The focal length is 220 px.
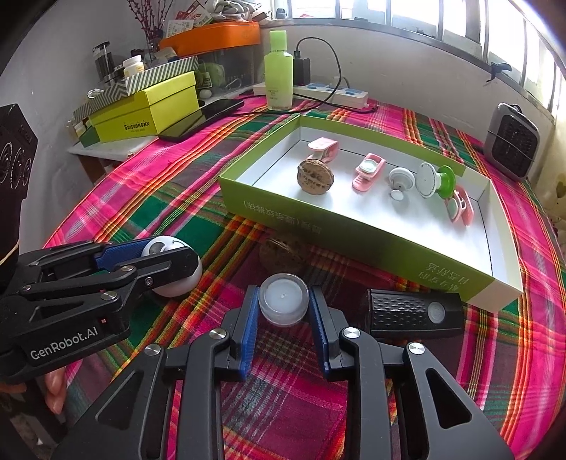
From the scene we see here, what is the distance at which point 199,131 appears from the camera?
30.6 centimetres

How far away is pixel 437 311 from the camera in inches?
3.67

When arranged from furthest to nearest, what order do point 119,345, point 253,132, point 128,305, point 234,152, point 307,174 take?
1. point 253,132
2. point 234,152
3. point 307,174
4. point 119,345
5. point 128,305

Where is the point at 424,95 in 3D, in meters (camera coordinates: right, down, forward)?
(0.378, -0.376, 0.389)

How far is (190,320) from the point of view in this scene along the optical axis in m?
0.122

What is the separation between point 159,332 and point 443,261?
18.0cm

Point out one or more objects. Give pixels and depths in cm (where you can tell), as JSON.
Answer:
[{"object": "phone", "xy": [205, 116], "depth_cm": 31.8}, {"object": "toy", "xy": [182, 288], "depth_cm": 12.6}, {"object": "small grey heater", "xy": [513, 144]}, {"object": "white lid", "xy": [283, 304], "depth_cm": 11.0}, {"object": "open green box", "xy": [318, 226], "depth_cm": 13.5}, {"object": "power strip", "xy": [336, 93], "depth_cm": 35.3}]

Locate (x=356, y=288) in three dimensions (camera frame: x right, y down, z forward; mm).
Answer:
(48, 33, 131)

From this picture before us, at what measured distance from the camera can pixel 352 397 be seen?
52 mm

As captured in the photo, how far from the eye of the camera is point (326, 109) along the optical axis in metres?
0.344

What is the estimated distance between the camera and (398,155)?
0.663 ft

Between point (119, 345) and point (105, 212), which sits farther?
point (105, 212)

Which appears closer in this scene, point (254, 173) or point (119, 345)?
point (119, 345)

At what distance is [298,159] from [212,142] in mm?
136

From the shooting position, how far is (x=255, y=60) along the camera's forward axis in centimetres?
50.2

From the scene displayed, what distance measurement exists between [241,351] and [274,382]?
0.148 feet

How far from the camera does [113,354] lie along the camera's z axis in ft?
0.334

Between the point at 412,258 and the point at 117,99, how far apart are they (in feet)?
1.646
